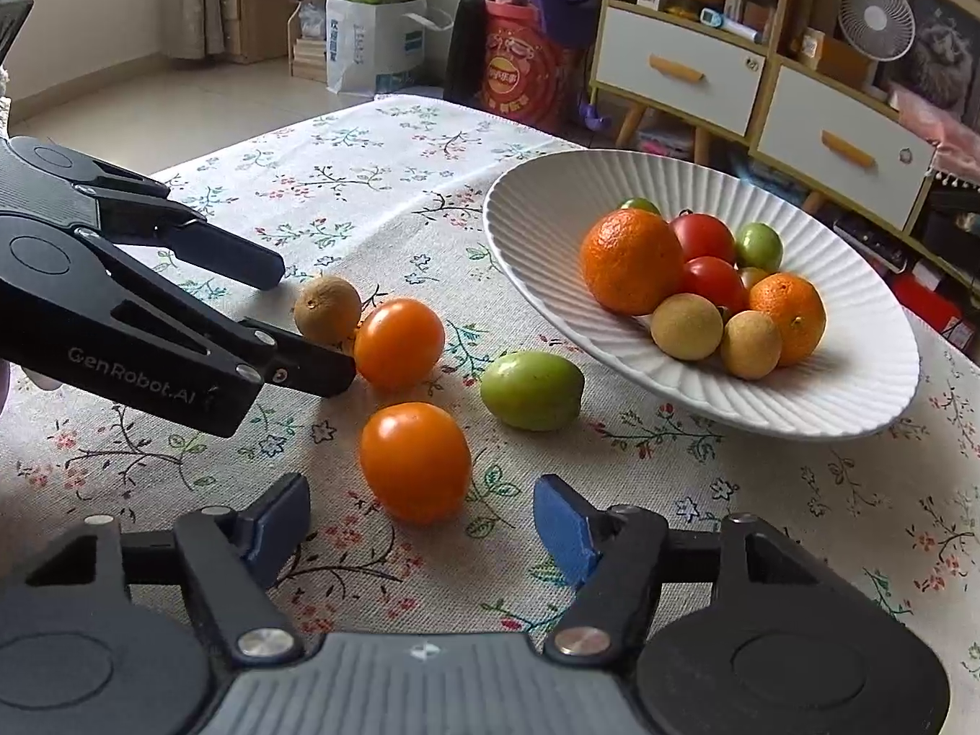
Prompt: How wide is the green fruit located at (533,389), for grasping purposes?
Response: 33 millimeters

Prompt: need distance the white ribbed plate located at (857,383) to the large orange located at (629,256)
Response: 107 millimeters

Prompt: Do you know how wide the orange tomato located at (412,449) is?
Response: 30 millimeters

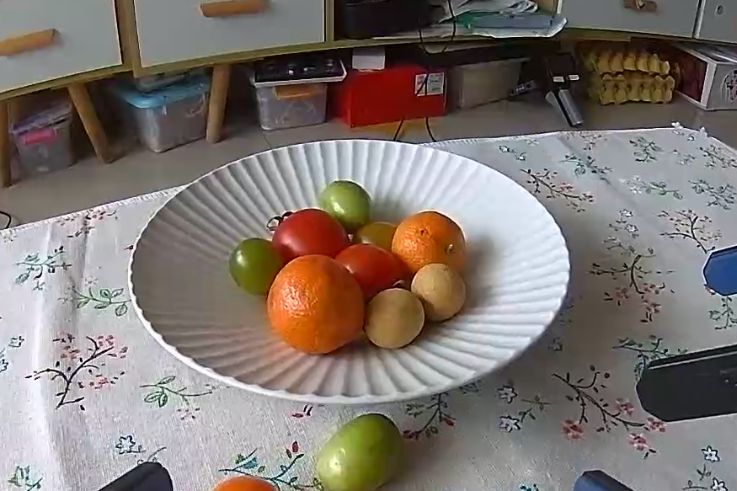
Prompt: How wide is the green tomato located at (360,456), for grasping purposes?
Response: 35 millimeters

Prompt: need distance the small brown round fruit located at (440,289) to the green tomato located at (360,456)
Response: 85 millimeters

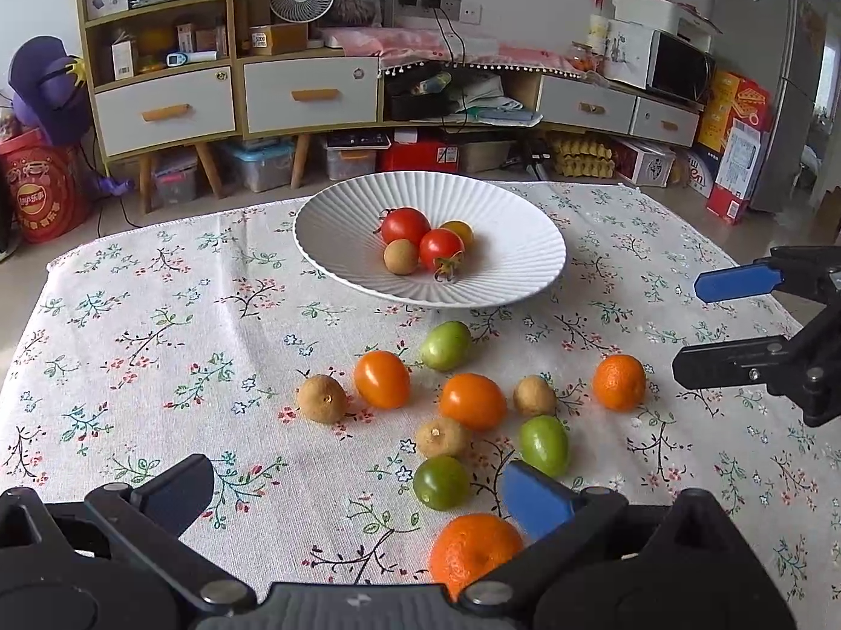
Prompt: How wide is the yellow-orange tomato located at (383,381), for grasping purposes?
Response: 30 millimeters

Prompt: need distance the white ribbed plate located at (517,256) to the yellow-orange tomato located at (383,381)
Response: 165 millimeters

